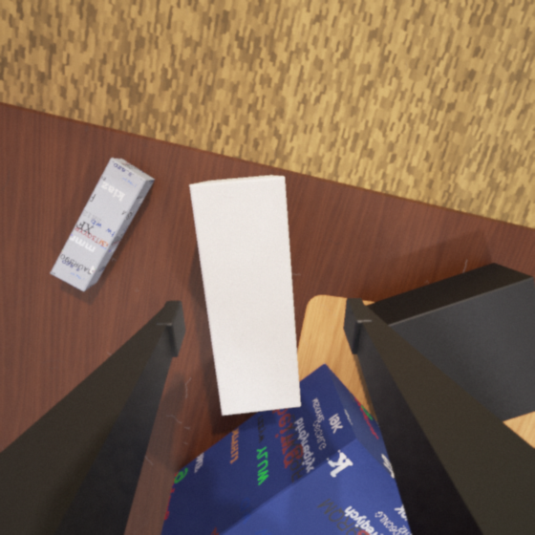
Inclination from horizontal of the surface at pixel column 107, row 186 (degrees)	0
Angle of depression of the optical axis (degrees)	74
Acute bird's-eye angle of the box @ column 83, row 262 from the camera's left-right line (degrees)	57
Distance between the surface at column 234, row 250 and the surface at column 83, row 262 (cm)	11.0
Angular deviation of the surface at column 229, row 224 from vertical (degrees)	90
